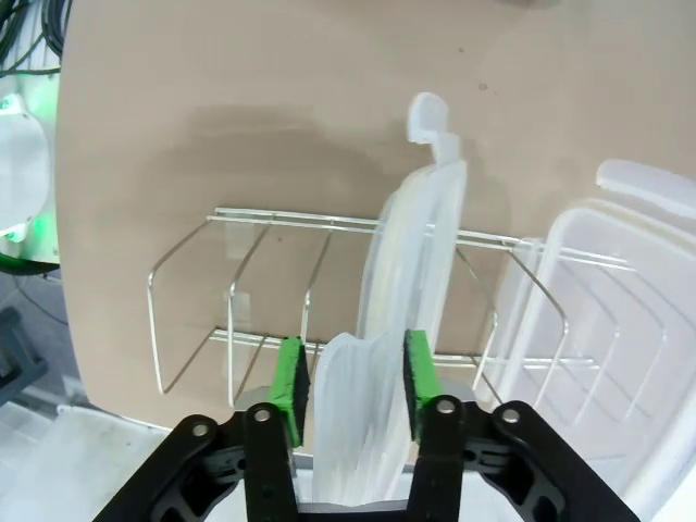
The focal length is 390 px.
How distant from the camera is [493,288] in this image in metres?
0.259

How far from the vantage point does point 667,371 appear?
289 mm

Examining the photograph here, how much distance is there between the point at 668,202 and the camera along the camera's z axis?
23.4cm

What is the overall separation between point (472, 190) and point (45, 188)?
0.449 meters

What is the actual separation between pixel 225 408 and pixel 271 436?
23.2 cm

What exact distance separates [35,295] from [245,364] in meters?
1.502

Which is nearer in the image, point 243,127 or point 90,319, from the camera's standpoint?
point 243,127

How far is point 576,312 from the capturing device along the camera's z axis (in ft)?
0.872

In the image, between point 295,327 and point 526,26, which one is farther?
point 295,327

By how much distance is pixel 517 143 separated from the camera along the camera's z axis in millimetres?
225

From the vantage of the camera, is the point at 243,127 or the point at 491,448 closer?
the point at 491,448

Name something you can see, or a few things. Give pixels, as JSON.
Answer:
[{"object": "wire rack", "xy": [261, 295]}, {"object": "translucent lid", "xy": [409, 261]}]

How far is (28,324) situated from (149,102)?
164.4 cm

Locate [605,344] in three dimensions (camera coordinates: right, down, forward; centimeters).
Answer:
(21.3, 6.1, 27.6)

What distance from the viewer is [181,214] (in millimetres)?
244

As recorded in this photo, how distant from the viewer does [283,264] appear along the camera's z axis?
25.4cm

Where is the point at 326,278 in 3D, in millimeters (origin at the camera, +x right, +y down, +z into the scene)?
(-14, 6, 258)

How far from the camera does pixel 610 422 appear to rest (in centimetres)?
30.8
